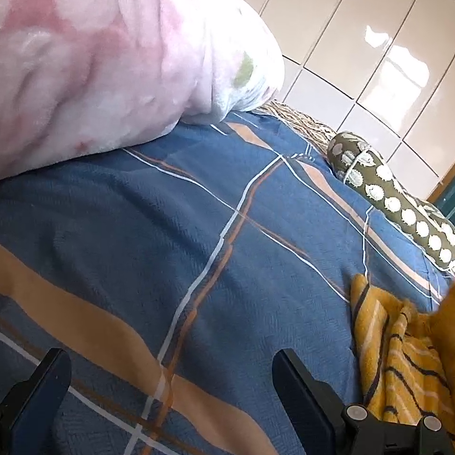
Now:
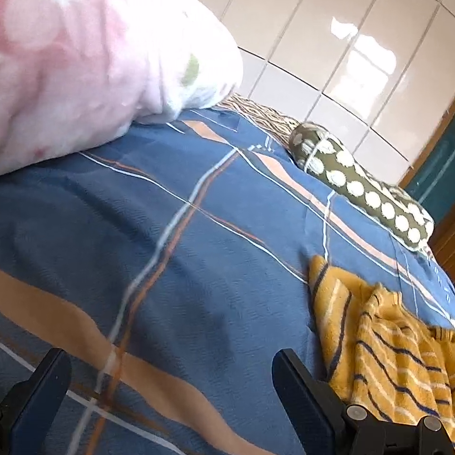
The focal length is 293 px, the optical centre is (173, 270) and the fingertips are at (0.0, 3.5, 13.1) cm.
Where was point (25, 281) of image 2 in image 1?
[64, 289]
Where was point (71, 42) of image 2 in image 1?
[127, 28]
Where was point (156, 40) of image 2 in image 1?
[212, 36]
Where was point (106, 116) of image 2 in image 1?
[156, 112]
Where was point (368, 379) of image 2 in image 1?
[398, 409]
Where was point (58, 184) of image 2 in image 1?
[102, 182]
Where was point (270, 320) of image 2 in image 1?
[314, 341]
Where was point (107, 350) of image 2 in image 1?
[157, 373]
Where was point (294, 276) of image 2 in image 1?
[337, 294]
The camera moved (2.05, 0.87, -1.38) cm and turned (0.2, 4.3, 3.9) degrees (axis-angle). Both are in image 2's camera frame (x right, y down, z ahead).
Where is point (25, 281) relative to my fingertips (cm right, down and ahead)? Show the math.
Same point in image 1: (64, 289)
Lens distortion: large, but it has little effect on this depth
Without the rotation = (64, 289) rotated by (-0.2, -4.3, -3.9) degrees = (40, 299)
Disparity in y = 299 − 281 = 18 px
Pixels from centre = 299 − 270 = 29 px
Depth = (focal length × move down − pixels from centre × move ahead) ÷ disparity = (293 × 0.87 − 29 × (-1.38)) ÷ 18 = (254.91 − (-40.02)) ÷ 18 = 294.93 ÷ 18 = 16.4 cm
Right of the camera ≈ -9.1 cm
Down from the camera ≈ 0.7 cm
Offset = (right, down, depth) − fingertips = (-9.1, 0.7, 16.4) − (0.0, 3.5, 13.1) = (-9.1, -2.8, 3.3) cm
Would the fingertips close on that exact spot? no
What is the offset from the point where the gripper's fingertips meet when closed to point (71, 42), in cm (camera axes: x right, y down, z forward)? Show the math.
Same point in image 1: (127, 28)
Lens distortion: too large to triangulate
Depth ≈ 14.6 cm
Right of the camera ≈ -7.0 cm
Down from the camera ≈ -15.7 cm
Offset = (right, down, depth) − fingertips = (-7.0, -15.7, 14.6) − (0.0, 3.5, 13.1) = (-7.0, -19.2, 1.5) cm
Would the fingertips close on that exact spot? no
